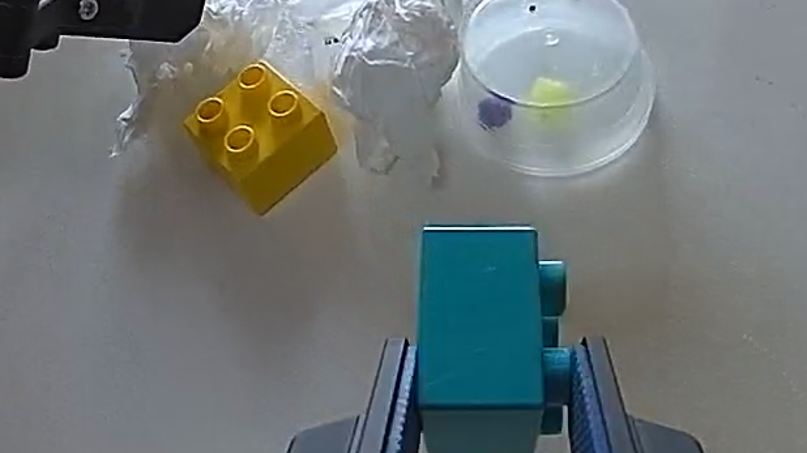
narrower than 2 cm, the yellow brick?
No
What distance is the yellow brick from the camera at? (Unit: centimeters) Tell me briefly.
21.8 cm or so.
